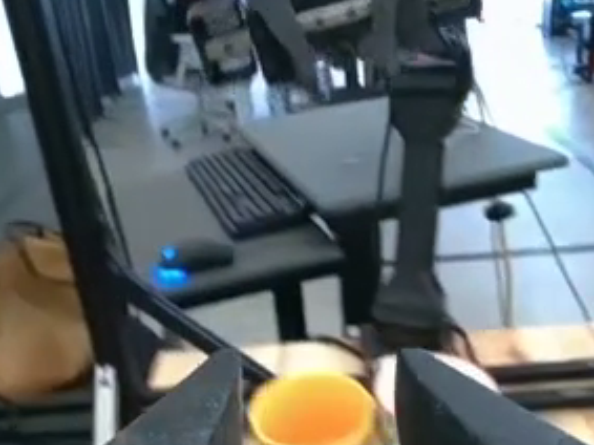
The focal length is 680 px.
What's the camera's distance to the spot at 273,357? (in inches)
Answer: around 34.1 in
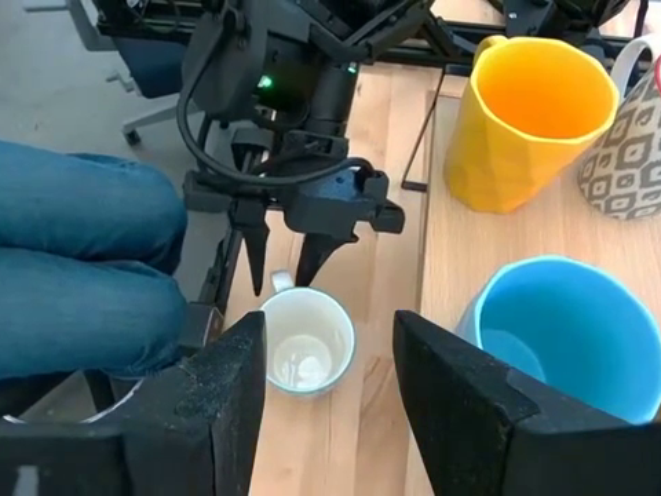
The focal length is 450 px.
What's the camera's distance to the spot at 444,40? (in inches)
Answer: around 23.1 in
